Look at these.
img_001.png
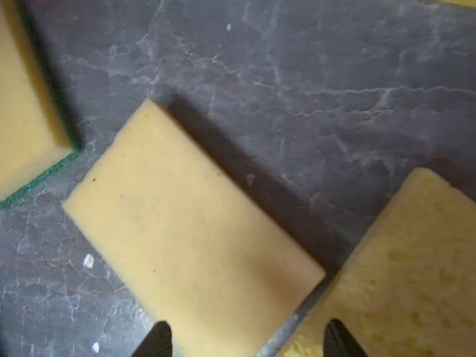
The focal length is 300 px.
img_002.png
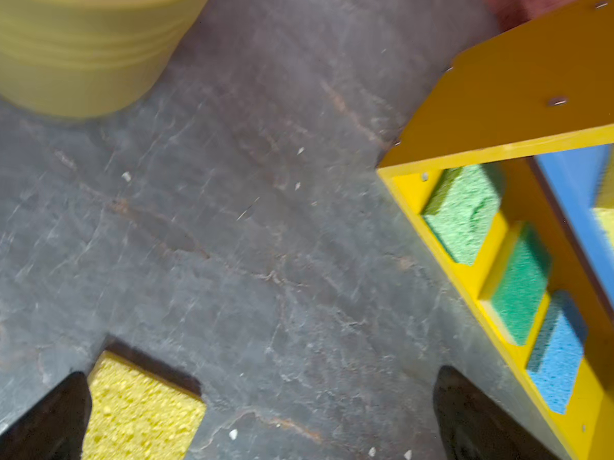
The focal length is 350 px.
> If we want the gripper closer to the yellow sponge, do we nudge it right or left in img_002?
left
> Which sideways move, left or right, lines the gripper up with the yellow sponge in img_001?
right
